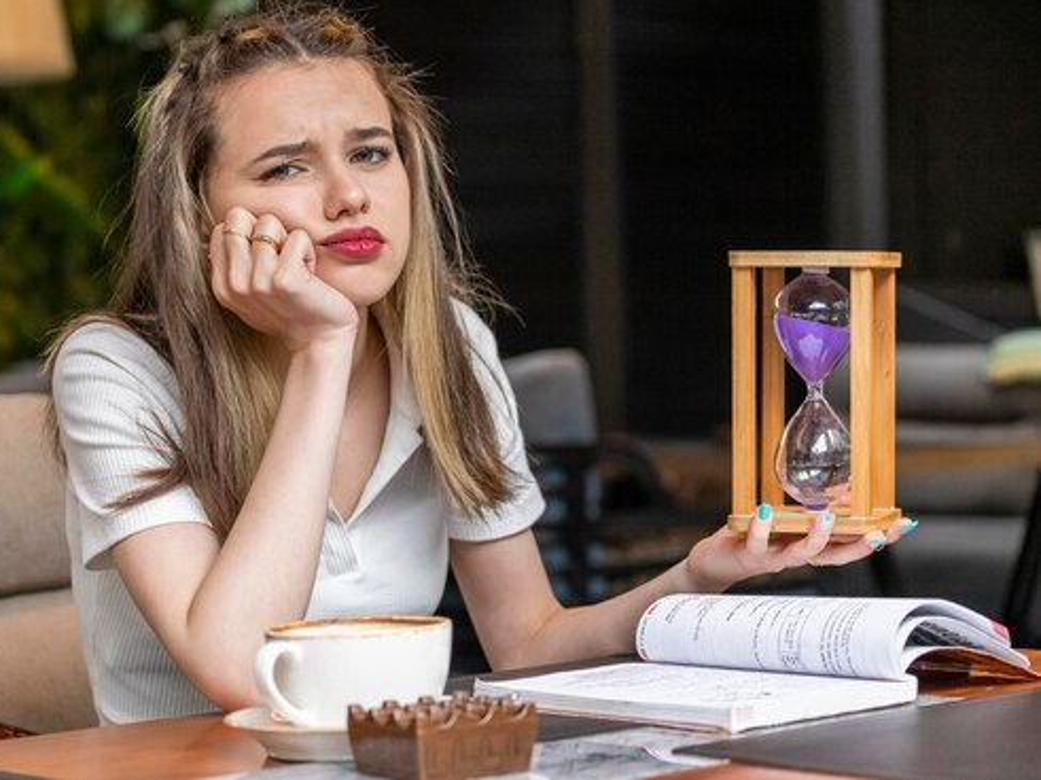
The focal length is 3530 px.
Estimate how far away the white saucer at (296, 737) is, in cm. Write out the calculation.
Edges: (225, 722), (353, 756)
Real size ≈ 7.5 cm
Apparent size = √((353 − 225)² + (756 − 722)²) = 132 px
Distance = focal length × real size ÷ apparent size = 3530 × 7.5 ÷ 132 = 200.6 cm
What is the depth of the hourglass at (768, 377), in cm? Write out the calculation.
Edges: (838, 250), (838, 541)
Real size ≈ 19.1 cm
Apparent size = 541 − 250 = 291 px
Distance = focal length × real size ÷ apparent size = 3530 × 19.1 ÷ 291 = 231.7 cm
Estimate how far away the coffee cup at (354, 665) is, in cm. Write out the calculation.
Edges: (255, 677), (450, 668)
Real size ≈ 11.1 cm
Apparent size = √((450 − 255)² + (677 − 668)²) = 195 px
Distance = focal length × real size ÷ apparent size = 3530 × 11.1 ÷ 195 = 200.9 cm
